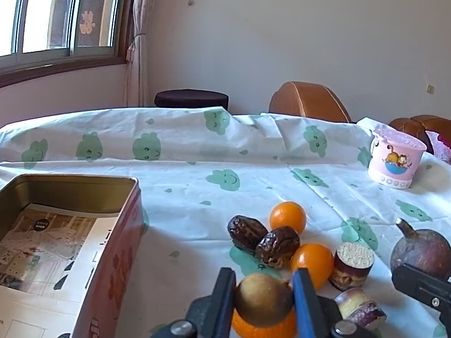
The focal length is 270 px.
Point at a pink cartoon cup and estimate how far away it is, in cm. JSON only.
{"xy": [396, 152], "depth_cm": 40.8}
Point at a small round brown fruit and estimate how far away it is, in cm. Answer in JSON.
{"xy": [262, 297], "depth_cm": 10.4}
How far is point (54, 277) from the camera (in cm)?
16.4
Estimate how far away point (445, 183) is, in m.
0.424
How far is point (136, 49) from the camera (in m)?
1.813
